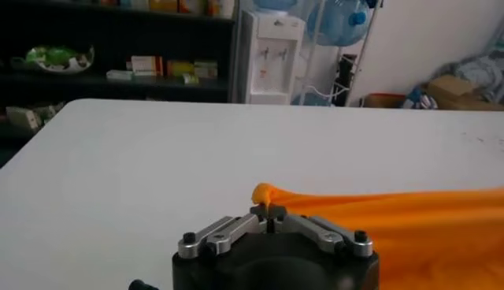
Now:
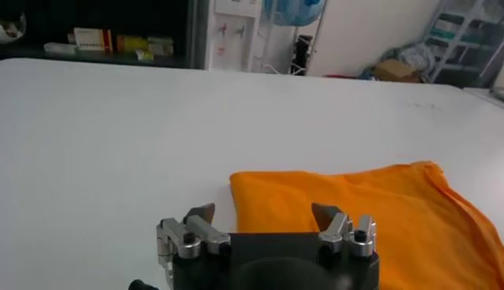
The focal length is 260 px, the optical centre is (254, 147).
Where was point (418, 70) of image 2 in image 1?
[481, 87]
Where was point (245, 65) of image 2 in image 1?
[286, 86]
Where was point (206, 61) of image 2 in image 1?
[248, 83]
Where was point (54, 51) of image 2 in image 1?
[114, 78]
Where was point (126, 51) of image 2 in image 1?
[175, 75]
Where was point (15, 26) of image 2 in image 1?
[85, 57]
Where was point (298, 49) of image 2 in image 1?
[341, 68]
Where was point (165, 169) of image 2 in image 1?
[199, 220]
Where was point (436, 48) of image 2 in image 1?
[502, 61]
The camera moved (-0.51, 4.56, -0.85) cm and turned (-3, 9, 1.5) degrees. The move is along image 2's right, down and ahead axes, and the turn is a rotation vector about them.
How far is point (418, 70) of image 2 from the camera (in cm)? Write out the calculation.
Same point in image 1: (481, 87)
Lens distortion: small
Without the rotation = (481, 87) rotated by (3, -9, -1.5) degrees = (418, 75)
Disparity in y = 75 - 70 = 5 px, too small to triangulate
Depth: about 228.4 cm
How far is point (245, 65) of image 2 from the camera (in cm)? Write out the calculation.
Same point in image 1: (286, 86)
Lens distortion: small
Without the rotation = (286, 86) rotated by (3, -9, -1.5) degrees = (243, 72)
Disparity in y = 72 - 65 = 7 px, too small to triangulate
Depth: about 160.8 cm
